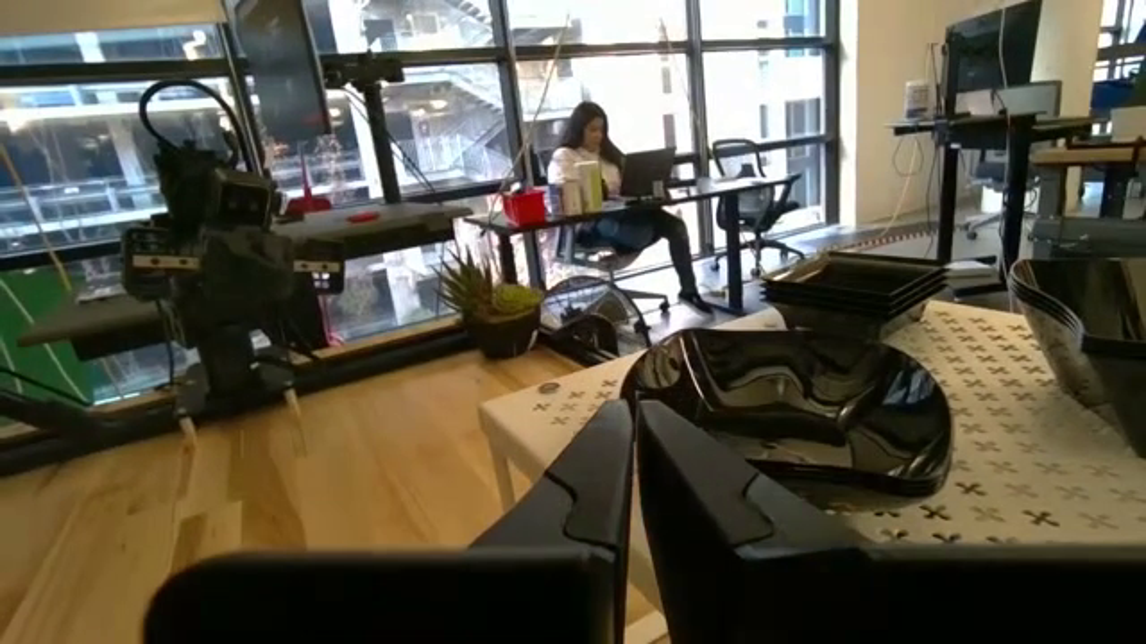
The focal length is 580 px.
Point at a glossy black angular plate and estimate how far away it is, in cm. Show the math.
Pixel: (826, 408)
Endpoints: (624, 390), (951, 440)
Size in the image = sqrt((951 - 624)^2 + (440 - 390)^2) = 331 px
Actual size: about 9.1 cm
Depth = focal length * actual size / size in the image = 580 * 9.1 / 331 = 15.9 cm
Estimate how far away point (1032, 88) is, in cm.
278.0
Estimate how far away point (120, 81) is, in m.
2.98
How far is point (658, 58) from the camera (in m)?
3.95
